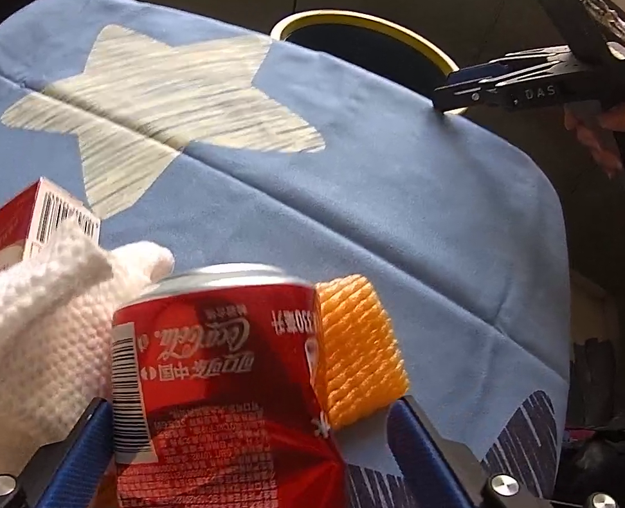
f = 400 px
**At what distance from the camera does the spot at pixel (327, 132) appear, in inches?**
9.8

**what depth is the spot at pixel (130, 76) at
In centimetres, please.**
25.0

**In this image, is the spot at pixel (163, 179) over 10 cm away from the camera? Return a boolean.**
True

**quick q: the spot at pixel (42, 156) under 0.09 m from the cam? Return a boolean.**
False

